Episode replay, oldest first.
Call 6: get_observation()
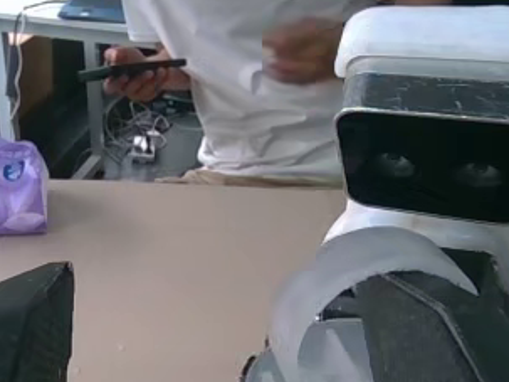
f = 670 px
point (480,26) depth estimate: 14.6 centimetres.
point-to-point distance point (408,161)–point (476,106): 1.6 centimetres.
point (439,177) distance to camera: 14.7 centimetres.
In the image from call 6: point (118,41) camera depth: 116.6 centimetres.
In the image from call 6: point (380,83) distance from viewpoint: 14.6 centimetres.
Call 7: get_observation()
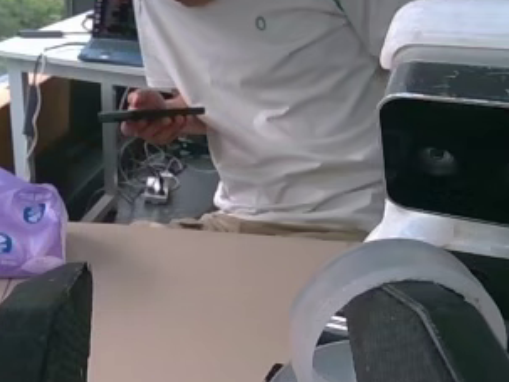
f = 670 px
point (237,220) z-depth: 100.8 centimetres.
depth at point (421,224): 16.1 centimetres.
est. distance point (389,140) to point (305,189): 83.5 centimetres.
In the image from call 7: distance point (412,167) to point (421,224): 1.9 centimetres.
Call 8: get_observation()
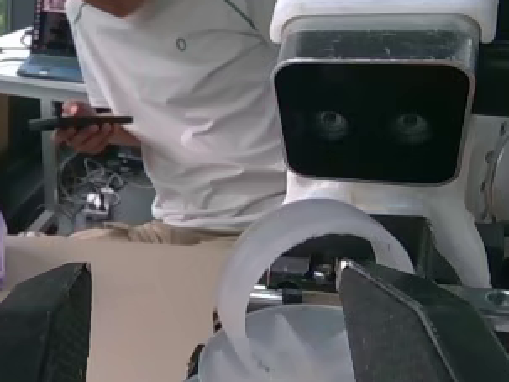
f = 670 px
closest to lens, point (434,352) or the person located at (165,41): Point (434,352).
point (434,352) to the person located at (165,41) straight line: 91.1 centimetres.
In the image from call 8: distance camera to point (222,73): 95.2 centimetres.
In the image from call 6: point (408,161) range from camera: 14.6 centimetres.
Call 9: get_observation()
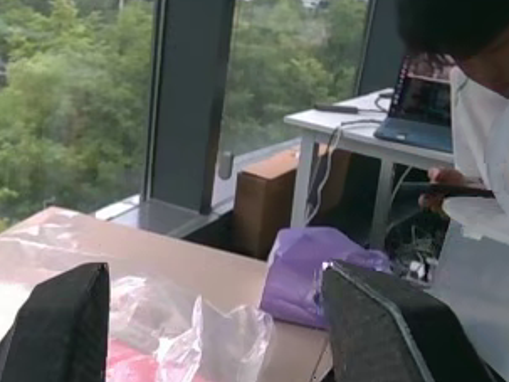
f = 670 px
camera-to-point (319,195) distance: 141.0 centimetres.
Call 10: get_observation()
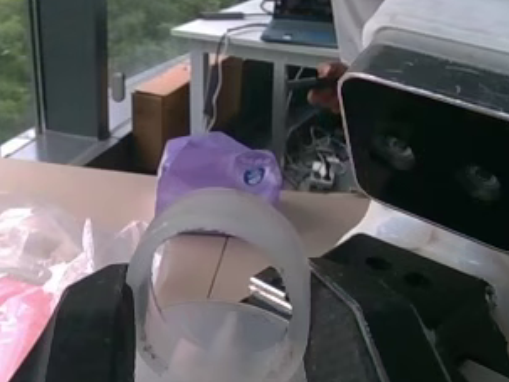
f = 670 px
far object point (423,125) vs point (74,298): Point (423,125).
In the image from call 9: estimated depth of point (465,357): 7.2 centimetres.
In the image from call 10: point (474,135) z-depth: 12.1 centimetres.
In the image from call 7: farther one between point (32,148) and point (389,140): Point (32,148).
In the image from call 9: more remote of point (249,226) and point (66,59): Point (249,226).
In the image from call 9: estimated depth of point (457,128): 104.8 centimetres.
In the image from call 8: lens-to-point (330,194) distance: 17.1 centimetres.
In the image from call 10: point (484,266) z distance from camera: 15.0 centimetres.
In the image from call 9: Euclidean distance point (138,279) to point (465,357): 52.4 centimetres.
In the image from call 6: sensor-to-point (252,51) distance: 95.0 centimetres.
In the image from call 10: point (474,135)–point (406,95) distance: 1.3 centimetres.
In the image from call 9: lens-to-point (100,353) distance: 8.3 centimetres.
